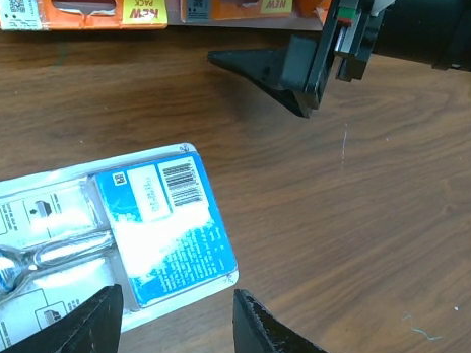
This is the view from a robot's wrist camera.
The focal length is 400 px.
Will moving the gripper forward by 0.073 m overshoot the orange pack at (x=42, y=6) at the fingertips? True or false?
false
Holding the orange pack at (x=42, y=6) in place, does the gripper have to shift left to align with it horizontally? True or false?
true
